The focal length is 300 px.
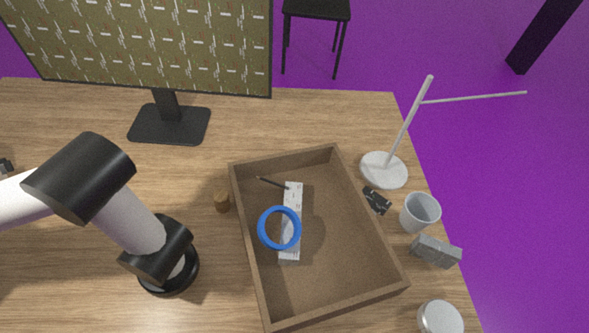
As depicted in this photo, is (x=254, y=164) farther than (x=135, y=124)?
No

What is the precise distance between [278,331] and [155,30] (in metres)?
0.690

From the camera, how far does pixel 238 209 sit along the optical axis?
67.3 centimetres

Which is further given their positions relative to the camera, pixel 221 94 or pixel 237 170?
pixel 221 94

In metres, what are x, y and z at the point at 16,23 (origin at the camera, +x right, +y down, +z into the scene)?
(-0.636, -0.326, 0.680)

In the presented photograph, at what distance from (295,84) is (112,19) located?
1552 millimetres

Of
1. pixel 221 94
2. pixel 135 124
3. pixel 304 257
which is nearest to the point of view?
pixel 304 257

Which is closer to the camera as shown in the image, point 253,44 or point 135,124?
point 253,44

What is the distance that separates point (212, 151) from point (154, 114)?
0.242 meters

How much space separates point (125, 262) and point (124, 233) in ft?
0.237

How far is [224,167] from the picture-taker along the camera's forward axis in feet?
2.741

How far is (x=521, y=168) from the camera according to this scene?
179.8 centimetres

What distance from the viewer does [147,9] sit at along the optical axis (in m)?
0.645

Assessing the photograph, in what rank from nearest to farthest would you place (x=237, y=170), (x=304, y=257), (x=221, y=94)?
(x=304, y=257) < (x=237, y=170) < (x=221, y=94)

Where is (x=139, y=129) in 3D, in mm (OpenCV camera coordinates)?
(-461, -111, 887)

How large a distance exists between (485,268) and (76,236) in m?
1.586

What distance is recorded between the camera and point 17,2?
2.108 ft

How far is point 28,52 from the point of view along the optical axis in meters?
0.737

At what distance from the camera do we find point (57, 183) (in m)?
0.371

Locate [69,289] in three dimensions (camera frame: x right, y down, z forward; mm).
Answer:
(-462, 254, 612)

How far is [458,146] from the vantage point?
1.876 metres

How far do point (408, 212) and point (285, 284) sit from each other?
1.062 ft

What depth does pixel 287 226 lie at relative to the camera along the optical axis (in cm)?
69.2
